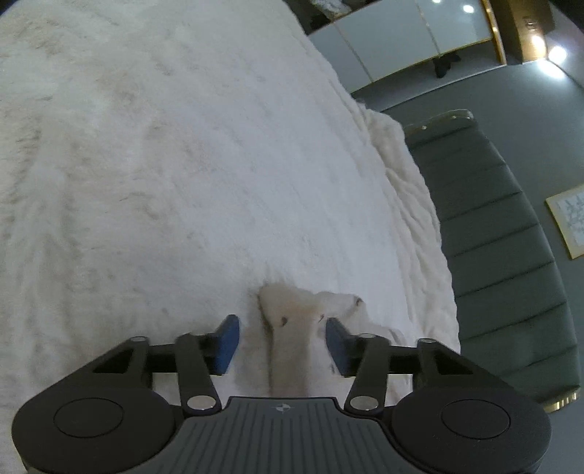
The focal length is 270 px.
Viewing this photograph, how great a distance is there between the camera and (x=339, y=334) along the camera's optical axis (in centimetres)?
11.1

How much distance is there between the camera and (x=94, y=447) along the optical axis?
0.116ft

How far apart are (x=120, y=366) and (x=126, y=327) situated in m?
0.041

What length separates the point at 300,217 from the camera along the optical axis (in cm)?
30.2

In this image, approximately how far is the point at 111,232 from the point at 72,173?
0.039 metres

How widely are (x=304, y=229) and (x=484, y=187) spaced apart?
1241 mm

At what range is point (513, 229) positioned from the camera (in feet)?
2.928

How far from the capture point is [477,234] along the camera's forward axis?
3.308ft

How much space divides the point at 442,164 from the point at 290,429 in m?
1.553

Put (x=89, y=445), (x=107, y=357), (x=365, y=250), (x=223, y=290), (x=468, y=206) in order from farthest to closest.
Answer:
1. (x=468, y=206)
2. (x=365, y=250)
3. (x=223, y=290)
4. (x=107, y=357)
5. (x=89, y=445)

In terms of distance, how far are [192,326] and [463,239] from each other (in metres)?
1.247

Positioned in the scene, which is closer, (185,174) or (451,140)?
(185,174)

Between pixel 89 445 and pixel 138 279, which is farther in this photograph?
pixel 138 279

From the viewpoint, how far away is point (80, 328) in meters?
0.088

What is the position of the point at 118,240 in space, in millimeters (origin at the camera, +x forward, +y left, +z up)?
(118, 84, 7)

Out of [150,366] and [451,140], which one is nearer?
[150,366]

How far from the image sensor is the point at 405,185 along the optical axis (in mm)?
961

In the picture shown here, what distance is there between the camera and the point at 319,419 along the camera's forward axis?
0.054m

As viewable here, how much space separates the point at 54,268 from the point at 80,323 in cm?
2.7

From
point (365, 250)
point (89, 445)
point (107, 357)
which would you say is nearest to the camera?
point (89, 445)

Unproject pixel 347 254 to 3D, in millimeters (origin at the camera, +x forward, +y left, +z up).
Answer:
(386, -87, 0)

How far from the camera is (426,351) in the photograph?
0.267 feet

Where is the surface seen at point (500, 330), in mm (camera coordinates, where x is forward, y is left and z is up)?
(790, -833, -295)
